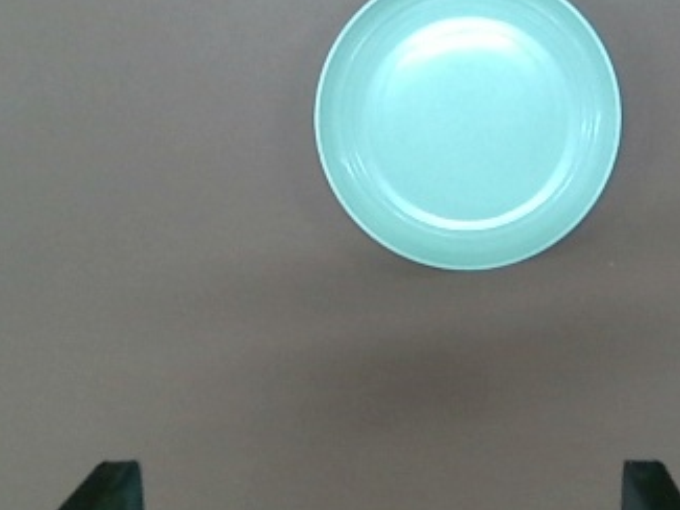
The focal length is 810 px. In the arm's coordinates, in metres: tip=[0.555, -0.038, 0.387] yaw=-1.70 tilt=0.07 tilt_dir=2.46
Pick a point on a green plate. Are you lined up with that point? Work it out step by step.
Green plate: at (467, 90)
Going straight down, the gripper lands at: (440, 182)
Offset right in the picture ~ 0.018 m
Offset up in the picture ~ 0.060 m
Picture right, in the arm's axes = (cos(yaw), sin(yaw)) = (cos(-1.70), sin(-1.70)) = (-0.129, -0.992)
Picture up, in the arm's axes = (-sin(yaw), cos(yaw)) = (0.992, -0.129)
Move = offset right * picture right + offset up * picture up = 0.018 * (-0.129, -0.992) + 0.060 * (0.992, -0.129) = (0.057, -0.026) m
Target = tip + move = (0.555, -0.038) + (0.057, -0.026) = (0.612, -0.064) m
Distance to move = sqrt(0.057**2 + (-0.026)**2) = 0.063 m
Lined up (within 0.02 m)? 0.063 >= 0.02, so no
